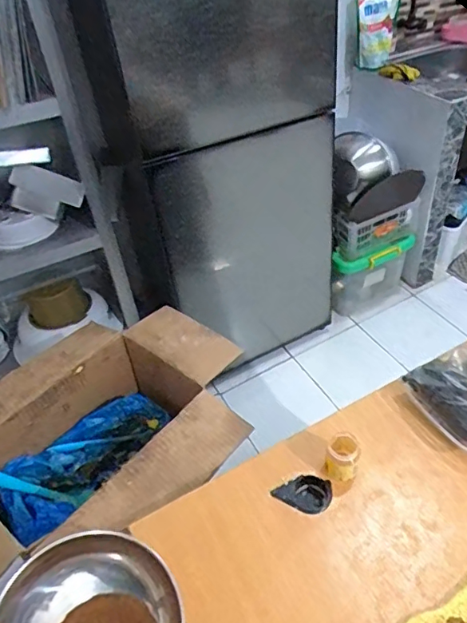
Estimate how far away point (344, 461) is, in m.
0.644
